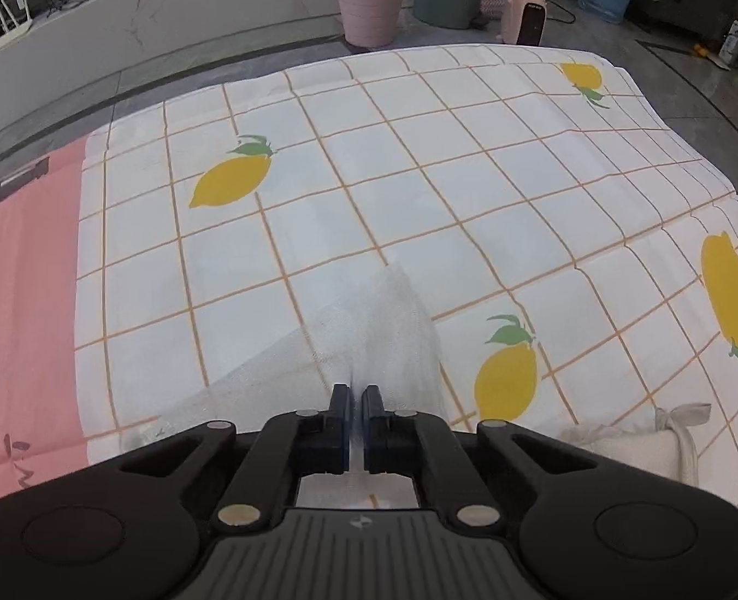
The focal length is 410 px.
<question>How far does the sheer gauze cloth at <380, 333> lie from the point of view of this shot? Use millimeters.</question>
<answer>The camera is 178 millimeters from the sheer gauze cloth at <380, 333>.</answer>
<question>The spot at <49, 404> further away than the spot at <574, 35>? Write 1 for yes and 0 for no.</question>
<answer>0</answer>
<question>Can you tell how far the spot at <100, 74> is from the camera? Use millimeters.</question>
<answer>The depth is 1007 millimeters.</answer>
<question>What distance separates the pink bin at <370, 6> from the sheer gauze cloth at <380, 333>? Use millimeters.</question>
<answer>About 1113 millimeters.</answer>
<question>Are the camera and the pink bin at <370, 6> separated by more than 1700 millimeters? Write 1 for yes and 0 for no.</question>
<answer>0</answer>
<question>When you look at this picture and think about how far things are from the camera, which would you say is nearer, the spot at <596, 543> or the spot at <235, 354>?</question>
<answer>The spot at <596, 543> sits closer.</answer>
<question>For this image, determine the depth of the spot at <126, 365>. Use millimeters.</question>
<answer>Its depth is about 164 millimeters.</answer>
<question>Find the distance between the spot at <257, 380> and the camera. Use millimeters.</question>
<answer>I'd say 166 millimeters.</answer>
